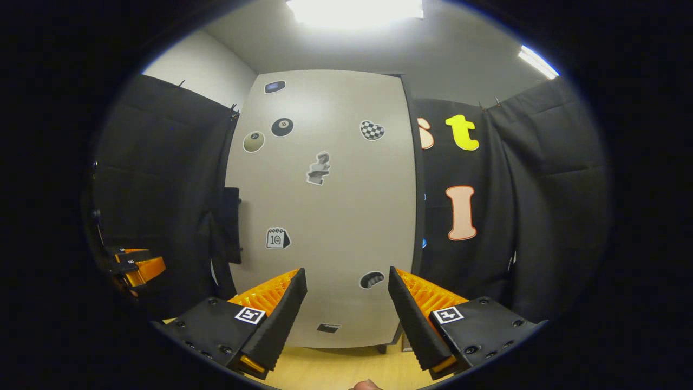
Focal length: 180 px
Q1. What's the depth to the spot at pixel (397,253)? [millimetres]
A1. roughly 311 millimetres

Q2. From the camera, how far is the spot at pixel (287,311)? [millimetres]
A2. roughly 89 millimetres

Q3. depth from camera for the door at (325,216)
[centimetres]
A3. roughly 31.4 centimetres

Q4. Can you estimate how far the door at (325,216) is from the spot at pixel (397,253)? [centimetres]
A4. roughly 16.2 centimetres

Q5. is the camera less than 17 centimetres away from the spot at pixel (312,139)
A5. no

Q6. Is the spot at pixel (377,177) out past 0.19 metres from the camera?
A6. yes

